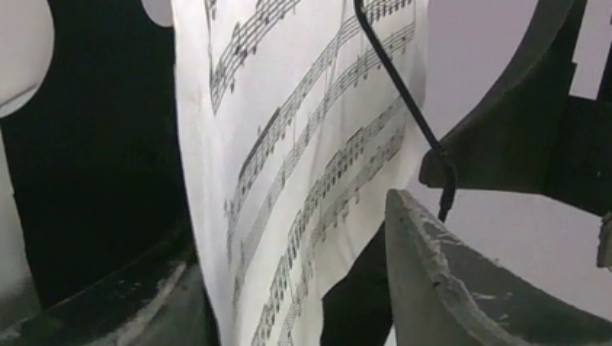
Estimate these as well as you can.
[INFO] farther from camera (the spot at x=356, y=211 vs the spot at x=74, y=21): spot at x=356, y=211
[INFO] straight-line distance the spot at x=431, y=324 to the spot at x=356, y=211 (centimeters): 19
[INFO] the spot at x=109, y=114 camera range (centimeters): 11
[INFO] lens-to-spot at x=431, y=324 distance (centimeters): 9
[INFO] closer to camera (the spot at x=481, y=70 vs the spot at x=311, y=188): spot at x=311, y=188
